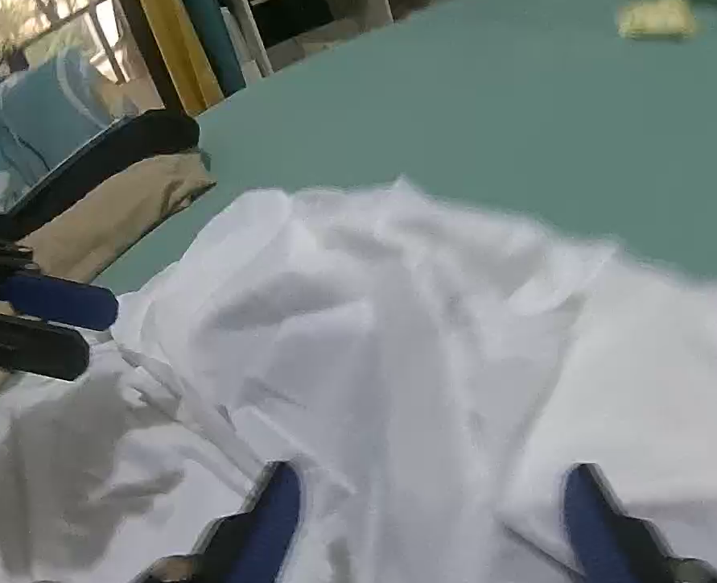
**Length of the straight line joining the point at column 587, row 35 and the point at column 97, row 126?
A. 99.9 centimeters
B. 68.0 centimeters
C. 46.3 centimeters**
A.

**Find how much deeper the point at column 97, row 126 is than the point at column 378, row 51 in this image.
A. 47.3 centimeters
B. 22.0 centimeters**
B.

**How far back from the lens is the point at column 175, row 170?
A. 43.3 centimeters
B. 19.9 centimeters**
A.

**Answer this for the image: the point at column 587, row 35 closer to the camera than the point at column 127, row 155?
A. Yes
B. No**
B.

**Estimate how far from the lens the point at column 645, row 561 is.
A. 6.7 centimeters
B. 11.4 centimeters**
A.

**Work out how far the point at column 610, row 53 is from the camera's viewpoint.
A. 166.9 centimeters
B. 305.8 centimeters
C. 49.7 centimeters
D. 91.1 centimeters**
C.

